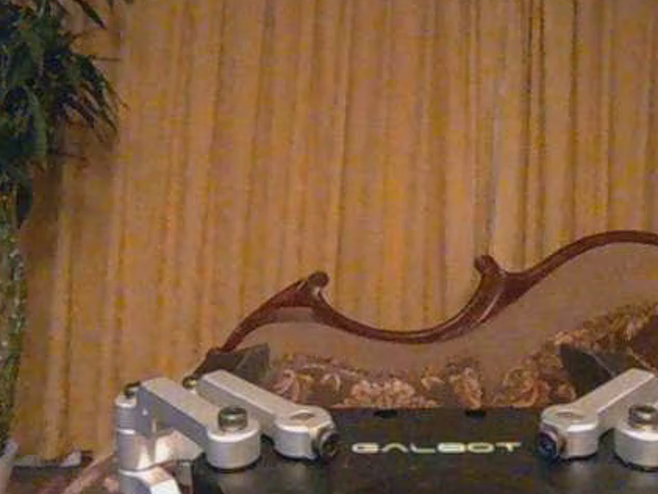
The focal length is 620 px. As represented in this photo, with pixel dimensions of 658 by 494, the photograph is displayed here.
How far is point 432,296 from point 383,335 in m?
0.61

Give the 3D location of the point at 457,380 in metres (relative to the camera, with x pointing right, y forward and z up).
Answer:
(0.381, 1.817, -0.394)

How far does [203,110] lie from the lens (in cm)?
253.8

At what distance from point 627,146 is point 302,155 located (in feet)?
4.63

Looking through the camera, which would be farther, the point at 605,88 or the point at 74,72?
the point at 605,88

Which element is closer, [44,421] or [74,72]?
[74,72]

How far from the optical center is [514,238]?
254.6cm

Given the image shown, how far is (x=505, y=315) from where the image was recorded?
2.04 meters

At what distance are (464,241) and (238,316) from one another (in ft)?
3.24

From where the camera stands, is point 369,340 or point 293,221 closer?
point 369,340

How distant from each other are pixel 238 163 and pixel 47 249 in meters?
0.82

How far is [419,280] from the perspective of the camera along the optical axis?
2587 millimetres

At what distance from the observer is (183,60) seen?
252.8 centimetres

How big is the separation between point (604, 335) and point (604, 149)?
1.10 metres

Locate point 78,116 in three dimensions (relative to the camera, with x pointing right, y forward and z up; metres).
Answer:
(-0.995, 2.523, 0.526)

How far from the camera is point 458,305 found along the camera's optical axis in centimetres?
254.5

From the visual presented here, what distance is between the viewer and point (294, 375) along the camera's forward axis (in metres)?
1.77

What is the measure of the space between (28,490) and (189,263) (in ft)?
3.35

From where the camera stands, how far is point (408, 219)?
8.416 ft

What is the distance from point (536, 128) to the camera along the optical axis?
2.53 m

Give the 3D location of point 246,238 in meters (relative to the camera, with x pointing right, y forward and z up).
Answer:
(-0.335, 2.572, 0.039)
